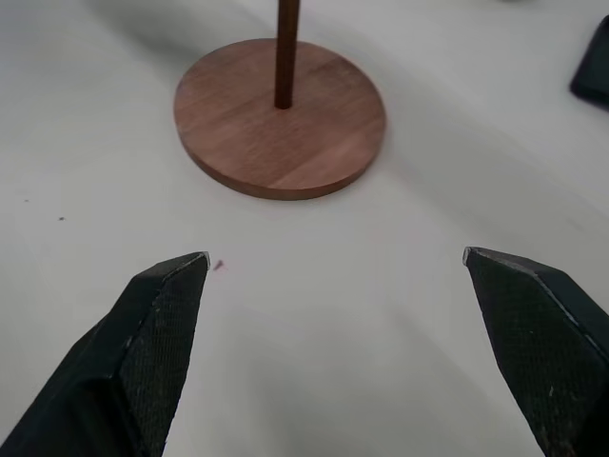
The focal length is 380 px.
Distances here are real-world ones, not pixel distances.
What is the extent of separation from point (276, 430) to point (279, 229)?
0.107m

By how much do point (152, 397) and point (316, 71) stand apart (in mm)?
246

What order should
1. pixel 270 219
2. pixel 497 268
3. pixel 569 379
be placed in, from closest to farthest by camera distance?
pixel 569 379 → pixel 497 268 → pixel 270 219

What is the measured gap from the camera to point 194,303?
9.2 cm

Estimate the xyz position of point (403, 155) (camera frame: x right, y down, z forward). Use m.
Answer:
(0.070, -0.049, 0.254)

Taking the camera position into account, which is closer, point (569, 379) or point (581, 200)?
point (569, 379)

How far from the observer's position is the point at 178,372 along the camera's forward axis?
8.0 cm

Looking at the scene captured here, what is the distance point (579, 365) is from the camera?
0.061 m

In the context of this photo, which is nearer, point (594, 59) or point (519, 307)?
point (519, 307)

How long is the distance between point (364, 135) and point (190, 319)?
7.34 inches

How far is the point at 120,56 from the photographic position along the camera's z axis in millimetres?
260

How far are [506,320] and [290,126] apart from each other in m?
0.184

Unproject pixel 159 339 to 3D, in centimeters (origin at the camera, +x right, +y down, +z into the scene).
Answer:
(-2.6, 2.1, 7.0)

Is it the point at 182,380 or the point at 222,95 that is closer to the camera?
the point at 182,380

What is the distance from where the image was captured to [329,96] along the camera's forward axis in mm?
255

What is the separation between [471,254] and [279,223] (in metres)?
0.129

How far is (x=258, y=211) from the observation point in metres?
0.217

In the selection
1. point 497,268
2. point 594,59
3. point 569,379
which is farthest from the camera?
point 594,59

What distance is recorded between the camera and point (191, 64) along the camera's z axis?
10.49 inches

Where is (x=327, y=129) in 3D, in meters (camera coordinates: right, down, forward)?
(0.018, -0.063, 0.240)

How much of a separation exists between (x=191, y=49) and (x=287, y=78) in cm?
9.6

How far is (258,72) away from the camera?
0.840 ft

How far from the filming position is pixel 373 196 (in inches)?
9.17
